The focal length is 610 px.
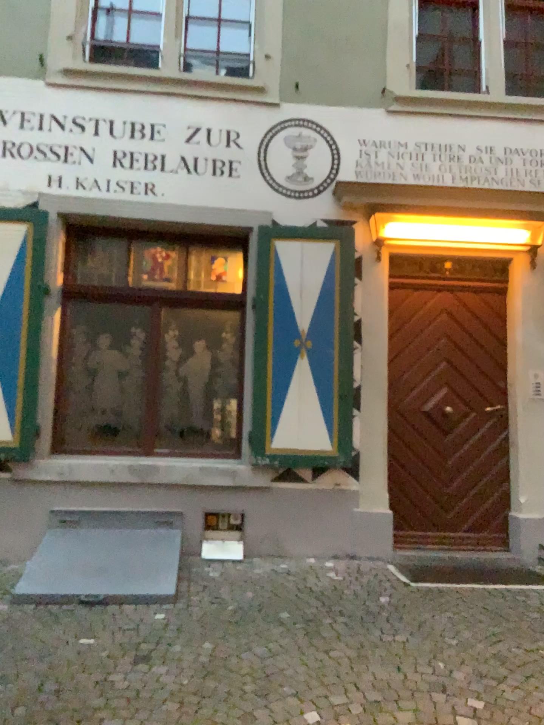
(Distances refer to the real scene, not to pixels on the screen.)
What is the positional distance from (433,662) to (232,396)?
2606 millimetres

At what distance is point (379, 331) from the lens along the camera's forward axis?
16.2 ft

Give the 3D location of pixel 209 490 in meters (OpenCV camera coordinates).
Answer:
(-0.47, 1.04, 4.68)

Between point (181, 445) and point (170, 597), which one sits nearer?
point (170, 597)

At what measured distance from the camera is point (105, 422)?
485 centimetres

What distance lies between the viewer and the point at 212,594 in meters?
3.72

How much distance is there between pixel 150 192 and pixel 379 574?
3351mm

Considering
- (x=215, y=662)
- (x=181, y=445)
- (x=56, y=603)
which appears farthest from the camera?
(x=181, y=445)

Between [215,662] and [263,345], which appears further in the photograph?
[263,345]

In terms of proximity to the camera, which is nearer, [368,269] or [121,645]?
[121,645]

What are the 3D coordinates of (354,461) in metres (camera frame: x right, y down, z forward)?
(0.66, 0.84, 4.77)

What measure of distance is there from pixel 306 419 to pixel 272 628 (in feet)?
5.76

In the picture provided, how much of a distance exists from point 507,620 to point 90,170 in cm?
436

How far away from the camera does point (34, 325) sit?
4.71 meters

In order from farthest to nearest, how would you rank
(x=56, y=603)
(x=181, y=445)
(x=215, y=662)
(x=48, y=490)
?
(x=181, y=445) > (x=48, y=490) > (x=56, y=603) > (x=215, y=662)

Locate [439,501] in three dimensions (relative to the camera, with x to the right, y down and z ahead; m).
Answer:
(1.36, 1.18, 4.90)

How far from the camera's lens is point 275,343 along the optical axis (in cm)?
472

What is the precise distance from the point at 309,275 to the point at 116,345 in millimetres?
1669

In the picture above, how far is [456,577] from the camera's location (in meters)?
4.11

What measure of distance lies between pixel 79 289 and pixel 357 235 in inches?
90.7

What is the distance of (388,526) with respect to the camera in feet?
15.5

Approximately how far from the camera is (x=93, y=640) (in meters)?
3.12

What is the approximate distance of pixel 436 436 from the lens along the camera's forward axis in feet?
16.3
